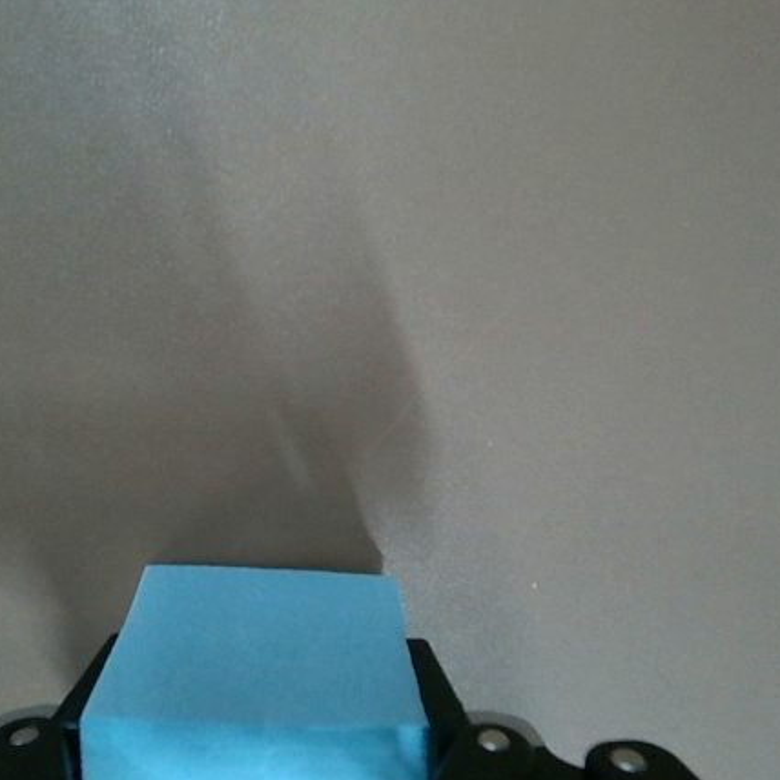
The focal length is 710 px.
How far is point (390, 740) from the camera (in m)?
0.116
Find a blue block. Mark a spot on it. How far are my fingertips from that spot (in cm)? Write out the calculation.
Where the fingertips would meet: at (269, 695), depth: about 16.4 cm
Blue block: at (254, 720), depth: about 11.4 cm
Ahead = object depth - fingertip depth = 11.4 - 16.4 = -5.0 cm
Right of the fingertips: about 0.1 cm
Down from the fingertips: about -1.5 cm
Straight-line distance = sqrt(ahead^2 + right^2 + down^2) = sqrt((-5.0)^2 + 0.1^2 + (-1.5)^2) = 5.2 cm
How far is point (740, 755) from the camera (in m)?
0.208
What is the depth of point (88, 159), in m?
0.146
